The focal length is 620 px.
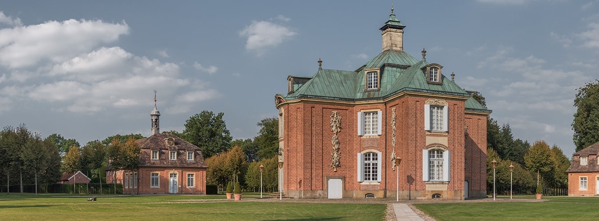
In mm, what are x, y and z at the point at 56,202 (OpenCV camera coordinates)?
(-15463, 5833, 39241)

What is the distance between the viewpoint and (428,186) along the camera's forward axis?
46.2m

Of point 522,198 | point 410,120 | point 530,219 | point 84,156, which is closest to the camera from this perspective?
point 530,219

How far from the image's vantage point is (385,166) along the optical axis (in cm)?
4932

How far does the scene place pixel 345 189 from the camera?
50.4 m

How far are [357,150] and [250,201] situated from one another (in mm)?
10709

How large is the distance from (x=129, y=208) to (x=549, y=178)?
59.6 metres

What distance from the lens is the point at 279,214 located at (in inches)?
1114

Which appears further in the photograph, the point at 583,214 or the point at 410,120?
the point at 410,120

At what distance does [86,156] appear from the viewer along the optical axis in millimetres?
72303

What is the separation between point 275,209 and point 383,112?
1983cm

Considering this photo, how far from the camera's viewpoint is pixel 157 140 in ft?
242

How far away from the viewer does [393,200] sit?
148ft

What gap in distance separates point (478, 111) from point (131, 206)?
33.5 meters

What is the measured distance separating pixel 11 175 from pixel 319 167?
122 ft

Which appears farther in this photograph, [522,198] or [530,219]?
[522,198]

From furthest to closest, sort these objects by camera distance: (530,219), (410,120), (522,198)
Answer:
(522,198), (410,120), (530,219)

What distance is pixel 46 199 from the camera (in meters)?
43.3

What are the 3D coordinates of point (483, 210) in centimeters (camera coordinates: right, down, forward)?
(939, 510, 3174)

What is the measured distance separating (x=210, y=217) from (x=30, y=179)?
49386 mm

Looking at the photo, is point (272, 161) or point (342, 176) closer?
point (342, 176)

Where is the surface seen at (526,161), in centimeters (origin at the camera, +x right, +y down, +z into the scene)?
(2637, 589, 7233)

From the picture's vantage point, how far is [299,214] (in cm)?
2862
